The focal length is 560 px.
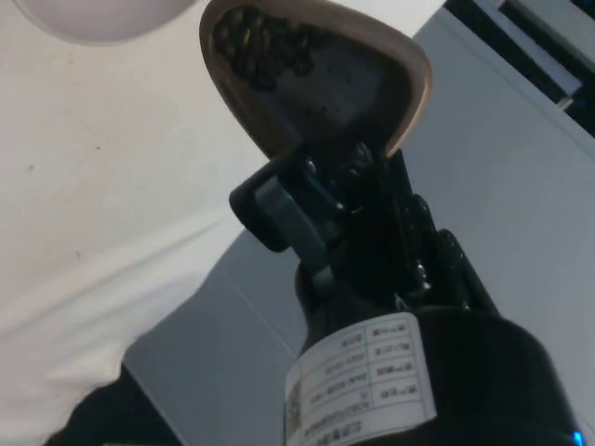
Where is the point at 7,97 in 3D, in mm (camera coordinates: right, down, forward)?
(-168, -78, 328)

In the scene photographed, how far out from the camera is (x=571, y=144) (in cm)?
122.1

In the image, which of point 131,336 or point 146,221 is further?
point 131,336

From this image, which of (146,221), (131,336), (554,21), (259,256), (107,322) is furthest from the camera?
(259,256)

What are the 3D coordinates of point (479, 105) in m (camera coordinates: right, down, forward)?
(0.399, -0.284, 1.262)

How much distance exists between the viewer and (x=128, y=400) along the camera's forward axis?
5.133ft

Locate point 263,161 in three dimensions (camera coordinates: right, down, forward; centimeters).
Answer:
(-4.0, -8.0, 62.6)

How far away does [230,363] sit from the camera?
150.3 centimetres

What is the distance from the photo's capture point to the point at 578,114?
120.4 centimetres

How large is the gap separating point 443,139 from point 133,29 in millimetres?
1097

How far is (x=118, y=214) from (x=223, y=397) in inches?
43.44

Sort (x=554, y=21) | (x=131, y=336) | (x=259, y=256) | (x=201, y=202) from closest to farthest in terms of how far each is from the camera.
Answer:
(x=201, y=202)
(x=131, y=336)
(x=554, y=21)
(x=259, y=256)

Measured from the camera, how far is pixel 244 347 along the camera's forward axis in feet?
4.884

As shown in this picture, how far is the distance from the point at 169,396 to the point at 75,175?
125.5 cm

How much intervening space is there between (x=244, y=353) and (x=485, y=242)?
2.196ft

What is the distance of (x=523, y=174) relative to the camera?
124.9 cm

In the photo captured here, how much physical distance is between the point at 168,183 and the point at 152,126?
9.1cm

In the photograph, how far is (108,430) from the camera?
1.519 meters

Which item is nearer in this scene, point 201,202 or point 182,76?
point 182,76

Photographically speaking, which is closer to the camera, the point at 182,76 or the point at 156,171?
the point at 182,76

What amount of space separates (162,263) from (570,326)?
961 millimetres

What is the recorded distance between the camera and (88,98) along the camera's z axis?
373 millimetres

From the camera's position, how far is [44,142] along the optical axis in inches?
14.82
